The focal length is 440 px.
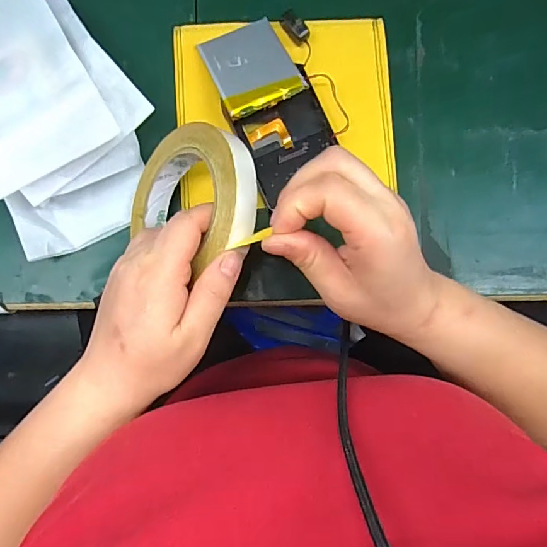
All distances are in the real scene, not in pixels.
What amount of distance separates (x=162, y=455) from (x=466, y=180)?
0.305m

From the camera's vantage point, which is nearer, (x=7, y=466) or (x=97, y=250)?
(x=7, y=466)

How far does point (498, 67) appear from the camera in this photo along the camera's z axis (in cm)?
37.1

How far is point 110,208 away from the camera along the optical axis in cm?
35.7

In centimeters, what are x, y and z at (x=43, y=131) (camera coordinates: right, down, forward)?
(-15.1, -9.3, 29.2)

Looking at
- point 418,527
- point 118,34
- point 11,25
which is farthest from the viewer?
point 118,34

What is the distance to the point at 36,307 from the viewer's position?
1.151 feet

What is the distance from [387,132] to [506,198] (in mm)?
112

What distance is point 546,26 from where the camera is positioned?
1.230 ft

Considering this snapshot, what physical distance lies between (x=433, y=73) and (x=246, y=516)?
354mm

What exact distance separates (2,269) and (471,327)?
344 mm

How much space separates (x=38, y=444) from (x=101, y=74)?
0.819 ft

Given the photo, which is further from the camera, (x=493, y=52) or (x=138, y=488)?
(x=493, y=52)

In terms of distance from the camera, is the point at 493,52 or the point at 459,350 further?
the point at 493,52

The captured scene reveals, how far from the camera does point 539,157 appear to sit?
36.4 centimetres

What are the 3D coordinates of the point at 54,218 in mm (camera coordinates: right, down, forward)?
(-172, -43, 348)

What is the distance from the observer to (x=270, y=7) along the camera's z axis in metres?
0.364

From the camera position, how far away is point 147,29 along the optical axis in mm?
365

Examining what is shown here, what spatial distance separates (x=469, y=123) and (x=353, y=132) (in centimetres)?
9.8

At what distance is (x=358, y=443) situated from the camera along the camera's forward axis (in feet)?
0.707

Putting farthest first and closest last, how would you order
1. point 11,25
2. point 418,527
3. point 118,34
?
point 118,34 > point 11,25 > point 418,527

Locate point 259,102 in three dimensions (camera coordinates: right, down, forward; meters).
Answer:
(-0.010, -0.127, 0.330)

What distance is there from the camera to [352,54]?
0.361 meters
